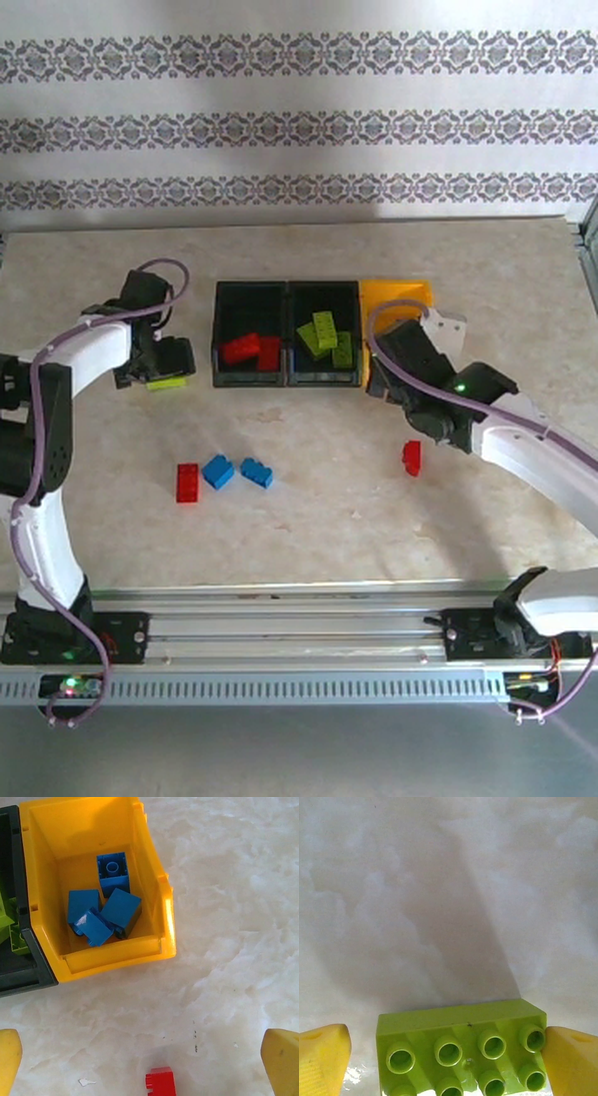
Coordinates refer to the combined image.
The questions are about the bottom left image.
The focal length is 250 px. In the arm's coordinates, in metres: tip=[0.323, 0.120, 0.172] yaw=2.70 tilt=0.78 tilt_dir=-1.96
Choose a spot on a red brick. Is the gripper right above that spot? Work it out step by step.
Red brick: pixel (160, 1082)
Spot straight below the gripper: (149, 1035)
Gap right in the picture ≈ 0.010 m
Gap up in the picture ≈ -0.038 m
Picture right, in the arm's axes = (cos(yaw), sin(yaw)) = (cos(2.70), sin(2.70)) = (-0.904, 0.427)
Picture up, in the arm's axes = (-sin(yaw), cos(yaw)) = (-0.427, -0.904)
Move = gap right × picture right + gap up × picture up = 0.010 × (-0.904, 0.427) + (-0.038) × (-0.427, -0.904) = (0.007, 0.039) m
New position = tip + move = (0.323, 0.120) + (0.007, 0.039) = (0.330, 0.159) m
Length of the move = √(0.007² + 0.039²) = 0.040 m
Lined up (within 0.02 m)? 0.040 ≥ 0.02, so no
